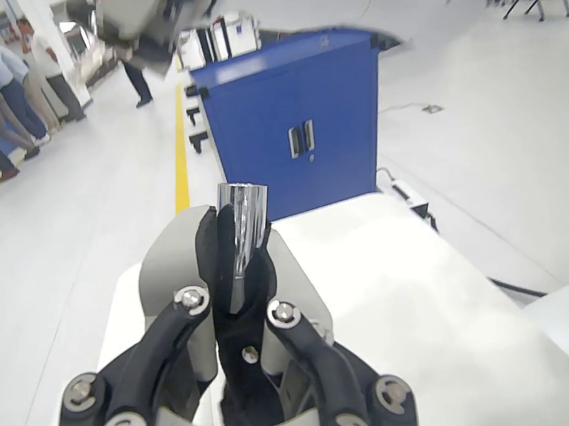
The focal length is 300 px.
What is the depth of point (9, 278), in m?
1.87
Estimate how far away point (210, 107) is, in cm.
98.2
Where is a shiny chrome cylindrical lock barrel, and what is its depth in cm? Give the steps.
Location: (245, 209)
Edge pixels: (242, 183), (242, 305)
Apparent span = 305 - 183 = 122 px
Physical span: about 4.6 cm
Depth = focal length * physical span / apparent span = 300 * 4.6 / 122 = 11.3 cm
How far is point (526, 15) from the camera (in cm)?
361.7
